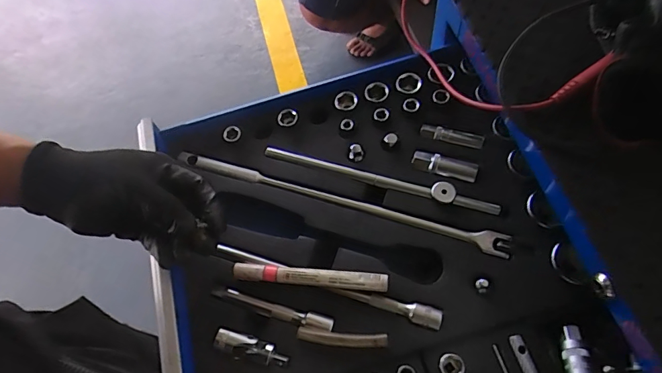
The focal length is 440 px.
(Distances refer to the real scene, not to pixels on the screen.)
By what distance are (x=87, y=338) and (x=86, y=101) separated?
1.55 metres

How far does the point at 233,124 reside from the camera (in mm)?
477

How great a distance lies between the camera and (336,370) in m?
0.38

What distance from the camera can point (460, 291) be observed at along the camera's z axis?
39.5cm

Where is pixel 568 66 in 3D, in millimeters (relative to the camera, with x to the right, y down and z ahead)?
(210, -106, 390)

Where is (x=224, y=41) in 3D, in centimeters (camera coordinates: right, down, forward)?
(-40.1, -54.6, 165.6)

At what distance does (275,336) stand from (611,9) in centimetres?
41.3

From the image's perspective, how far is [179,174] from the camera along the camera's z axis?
15.40 inches

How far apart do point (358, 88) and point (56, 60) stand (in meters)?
1.70

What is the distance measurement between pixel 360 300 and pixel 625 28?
30.3 cm

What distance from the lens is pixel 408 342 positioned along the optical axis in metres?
0.38

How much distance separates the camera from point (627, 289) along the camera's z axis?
12.42 inches

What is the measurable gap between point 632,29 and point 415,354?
0.991 feet

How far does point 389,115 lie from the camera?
1.519 ft

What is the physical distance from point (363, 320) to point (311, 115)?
224mm

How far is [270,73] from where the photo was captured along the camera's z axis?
156.0 centimetres

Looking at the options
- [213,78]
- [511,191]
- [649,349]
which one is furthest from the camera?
[213,78]

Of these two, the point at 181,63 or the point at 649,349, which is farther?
the point at 181,63

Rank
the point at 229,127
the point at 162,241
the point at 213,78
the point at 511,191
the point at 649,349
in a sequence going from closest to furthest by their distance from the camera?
the point at 649,349
the point at 162,241
the point at 511,191
the point at 229,127
the point at 213,78

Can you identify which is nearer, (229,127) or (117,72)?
(229,127)

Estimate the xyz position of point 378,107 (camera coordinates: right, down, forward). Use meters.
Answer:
(0.050, -0.085, 0.467)

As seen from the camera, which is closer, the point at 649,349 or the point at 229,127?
the point at 649,349

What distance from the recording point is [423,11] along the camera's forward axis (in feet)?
3.64
